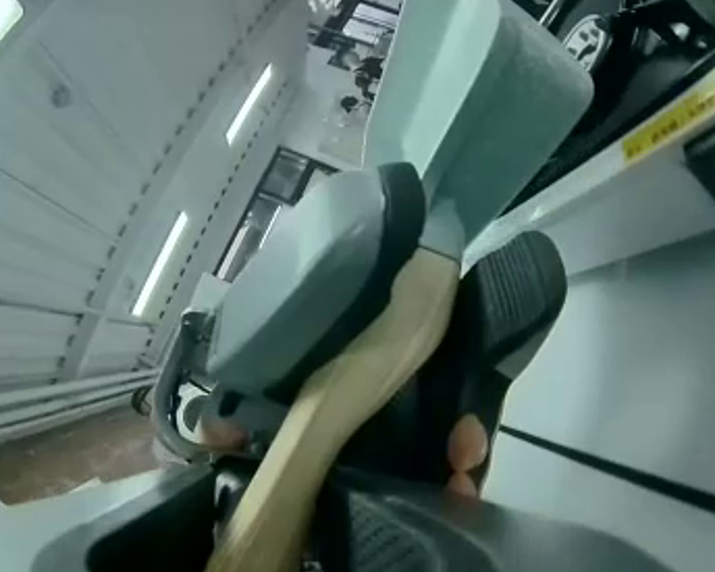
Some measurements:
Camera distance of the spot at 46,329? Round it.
It's about 1.7 m away.
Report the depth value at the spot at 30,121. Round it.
I'd say 1.1 m.
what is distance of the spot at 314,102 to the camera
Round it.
I'd estimate 4.1 m.
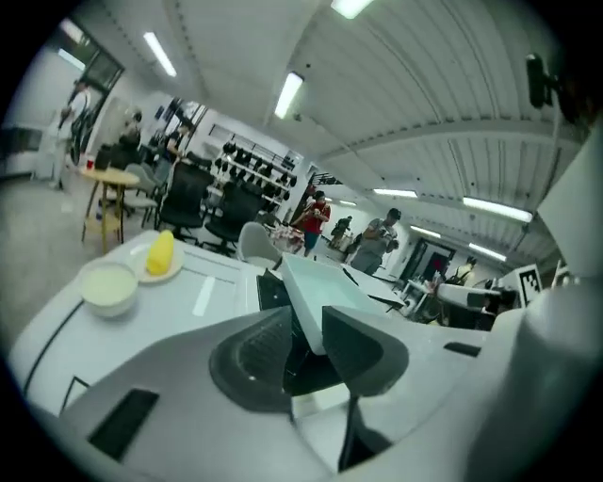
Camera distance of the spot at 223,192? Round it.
It's about 2.7 m away.
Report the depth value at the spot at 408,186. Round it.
I'd say 2.9 m.
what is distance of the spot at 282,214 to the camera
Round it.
I'd estimate 3.6 m.
